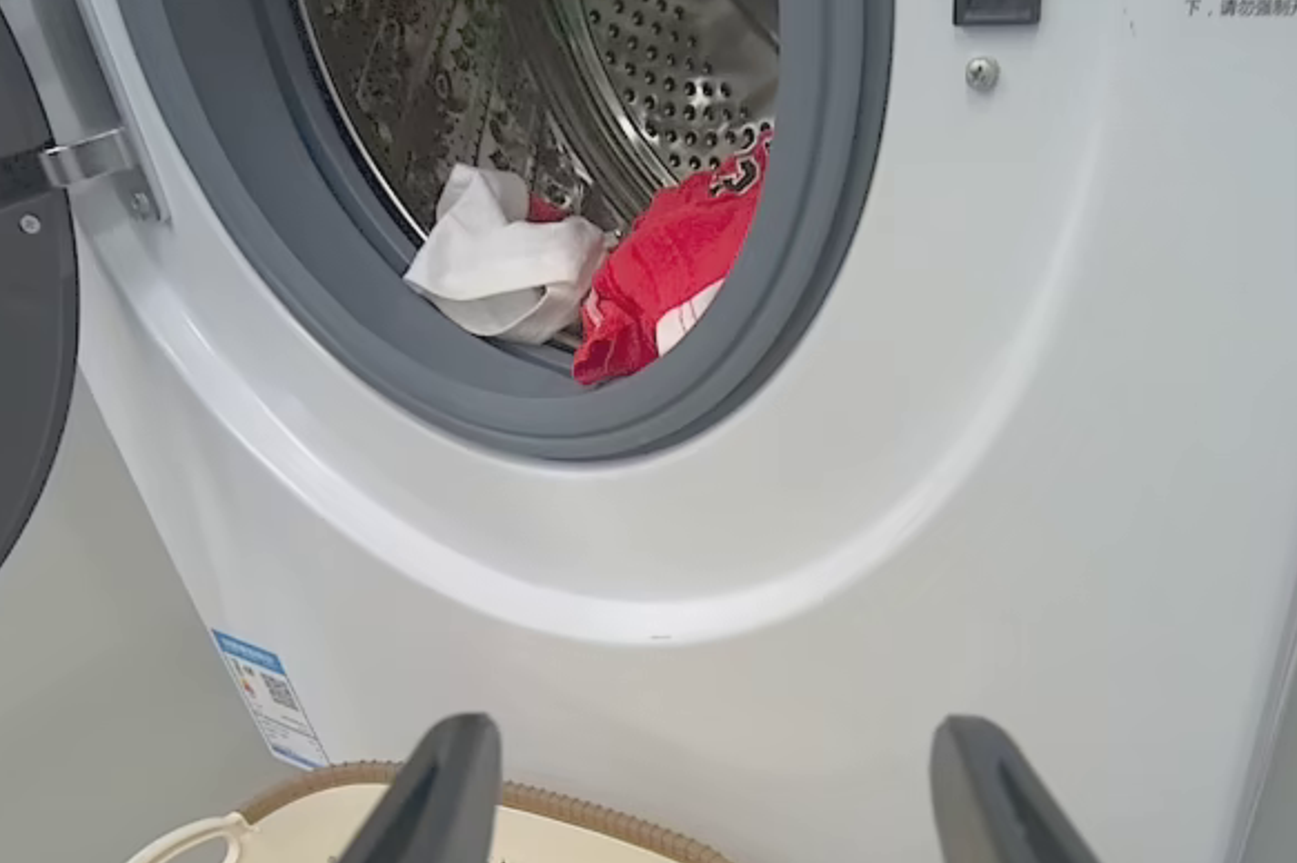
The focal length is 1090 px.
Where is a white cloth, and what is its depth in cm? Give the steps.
Position in the image: (497, 268)
Edge pixels: (433, 227), (583, 294)
Size in pixels = √((583 − 433)² + (294 − 227)²) = 164 px
Real size ≈ 7.4 cm
Distance = focal length × real size ÷ size in pixels = 1090 × 7.4 ÷ 164 = 49.2 cm
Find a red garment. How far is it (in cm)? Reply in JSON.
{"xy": [655, 285], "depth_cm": 43.0}
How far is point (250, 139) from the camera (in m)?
0.450
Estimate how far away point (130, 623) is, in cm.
90.0
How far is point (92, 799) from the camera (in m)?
0.722
